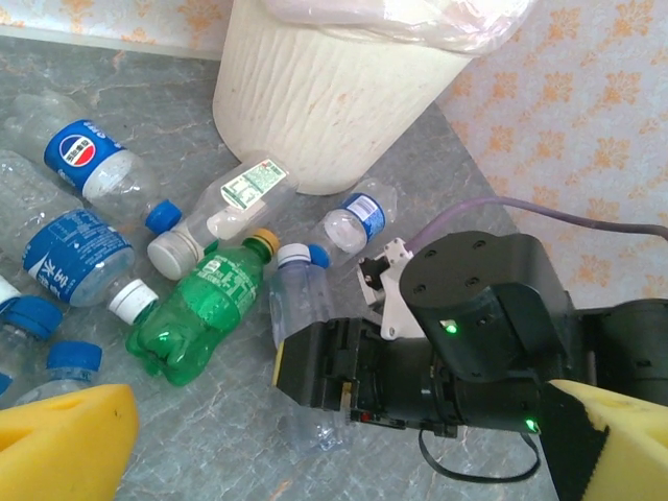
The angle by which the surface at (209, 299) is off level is 23 deg.
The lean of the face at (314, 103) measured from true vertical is 3 deg.
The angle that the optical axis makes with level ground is 48 deg.
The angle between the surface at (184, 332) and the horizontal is 11 deg.
